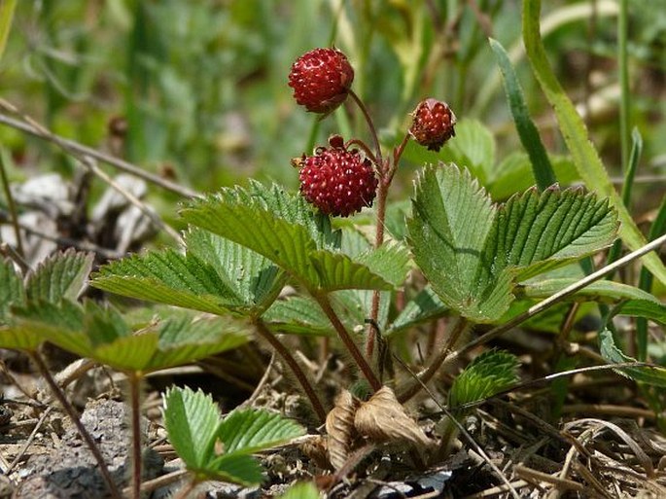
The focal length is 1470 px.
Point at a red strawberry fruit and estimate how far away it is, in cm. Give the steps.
Position in the image: (337, 179)
Opposite edges: (298, 159), (373, 199)
Apparent span = sqrt((373 - 298)**2 + (199 - 159)**2) = 85 px
Physical span ~ 1.3 cm
Depth = focal length * physical span / apparent span = 1470 * 1.3 / 85 = 22.5 cm
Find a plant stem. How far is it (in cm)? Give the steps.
Position in the image: (379, 238)
Opposite edges: (368, 357), (406, 133)
Apparent span = sqrt((406 - 368)**2 + (357 - 133)**2) = 227 px
Physical span ~ 3.6 cm
Depth = focal length * physical span / apparent span = 1470 * 3.6 / 227 = 23.3 cm
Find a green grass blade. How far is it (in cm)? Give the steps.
Position in the image: (523, 120)
Opposite edges: (494, 40), (546, 186)
Apparent span = sqrt((546 - 494)**2 + (186 - 40)**2) = 155 px
Physical span ~ 2.8 cm
Depth = focal length * physical span / apparent span = 1470 * 2.8 / 155 = 26.6 cm
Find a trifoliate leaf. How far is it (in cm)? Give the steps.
Position in the image: (121, 338)
Opposite edges: (0, 330), (245, 341)
Apparent span = sqrt((245 - 0)**2 + (341 - 330)**2) = 245 px
Physical span ~ 3.4 cm
Depth = focal length * physical span / apparent span = 1470 * 3.4 / 245 = 20.4 cm
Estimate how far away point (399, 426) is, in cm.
22.0
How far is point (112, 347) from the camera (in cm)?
20.0
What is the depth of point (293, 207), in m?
0.236
